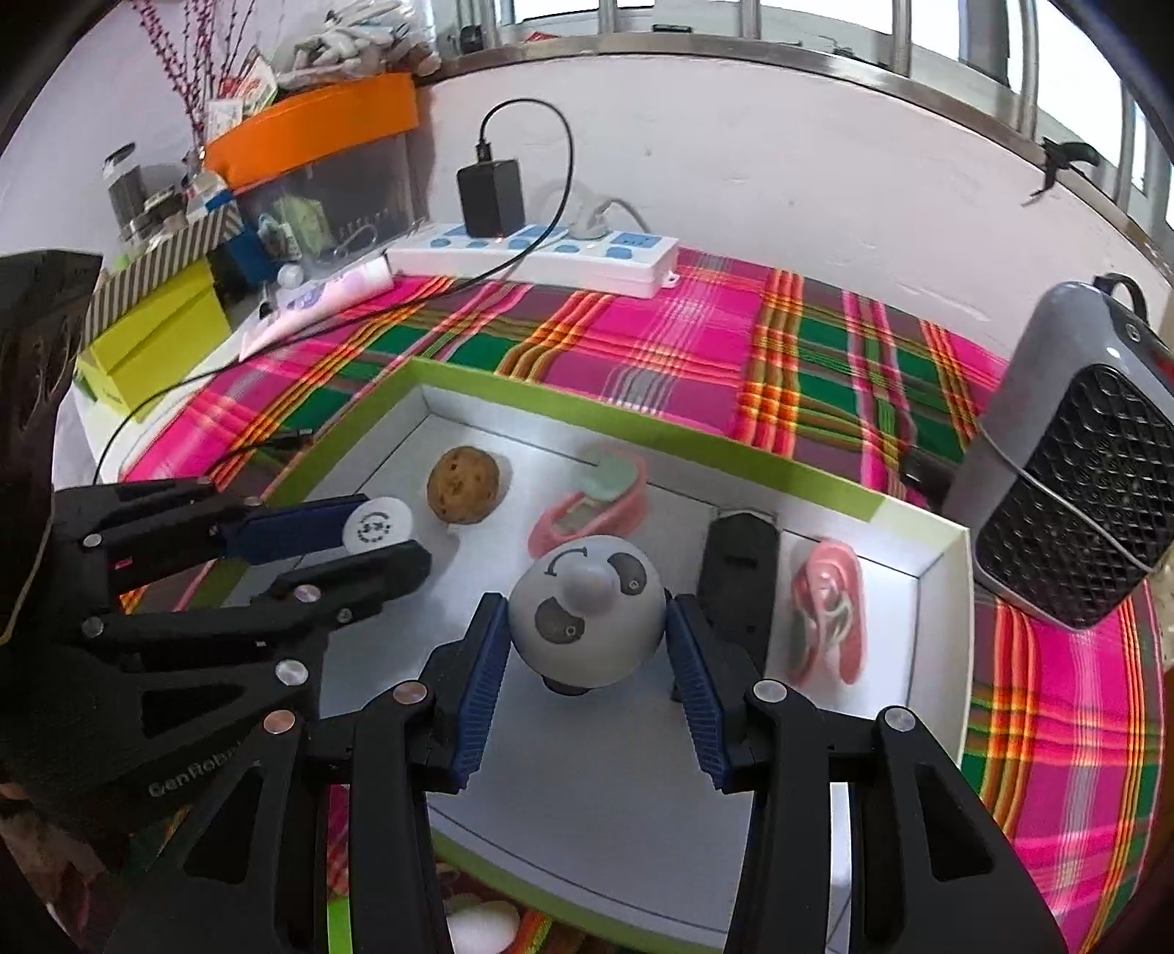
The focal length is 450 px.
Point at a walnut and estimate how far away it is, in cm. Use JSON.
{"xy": [464, 485], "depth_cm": 15.6}
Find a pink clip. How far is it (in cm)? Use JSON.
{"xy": [595, 492], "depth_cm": 15.1}
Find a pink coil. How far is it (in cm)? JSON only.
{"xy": [830, 610], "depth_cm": 12.2}
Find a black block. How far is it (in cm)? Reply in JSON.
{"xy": [738, 580], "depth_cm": 12.8}
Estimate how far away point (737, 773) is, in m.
0.062
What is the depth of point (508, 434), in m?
0.196
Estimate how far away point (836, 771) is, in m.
0.060
